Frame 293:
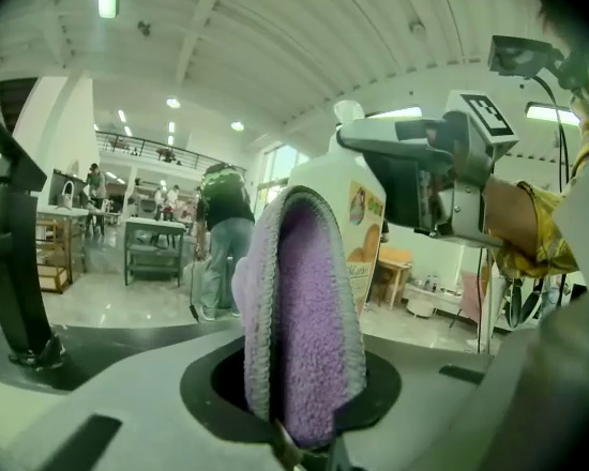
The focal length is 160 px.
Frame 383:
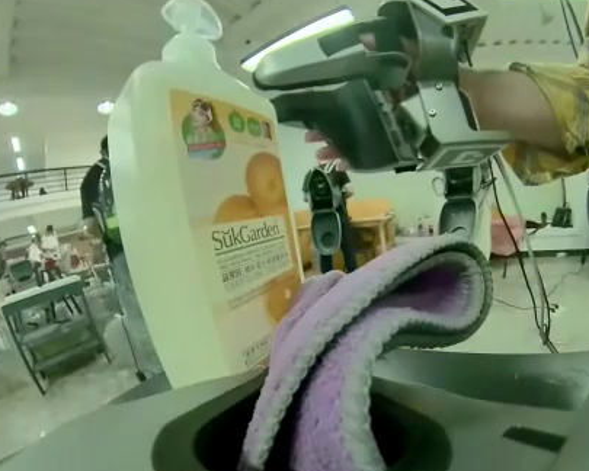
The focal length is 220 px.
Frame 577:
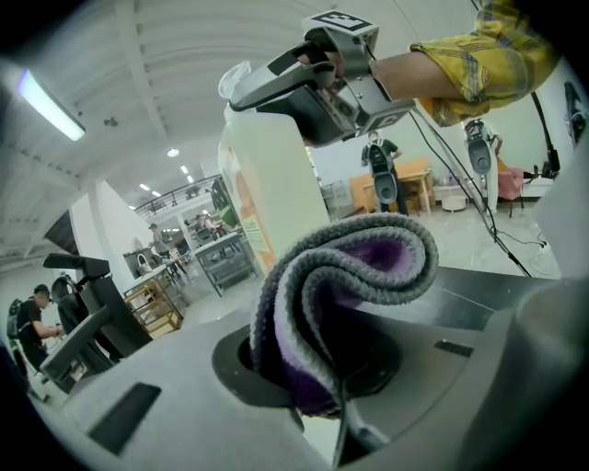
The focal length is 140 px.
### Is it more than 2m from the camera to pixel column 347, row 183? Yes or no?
yes

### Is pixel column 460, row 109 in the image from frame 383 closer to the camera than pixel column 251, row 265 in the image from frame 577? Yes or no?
yes

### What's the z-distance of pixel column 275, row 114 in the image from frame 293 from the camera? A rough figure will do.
2.5m

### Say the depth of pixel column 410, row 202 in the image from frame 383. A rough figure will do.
3.2m

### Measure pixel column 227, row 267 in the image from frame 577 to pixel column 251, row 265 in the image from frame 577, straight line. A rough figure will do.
0.4m

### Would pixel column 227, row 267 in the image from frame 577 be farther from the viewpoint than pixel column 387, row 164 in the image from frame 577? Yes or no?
yes

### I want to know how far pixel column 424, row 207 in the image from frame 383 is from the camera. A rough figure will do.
3.1m

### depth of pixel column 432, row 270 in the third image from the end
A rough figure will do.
2.6m

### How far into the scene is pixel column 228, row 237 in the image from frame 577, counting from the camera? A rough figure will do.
1.9m

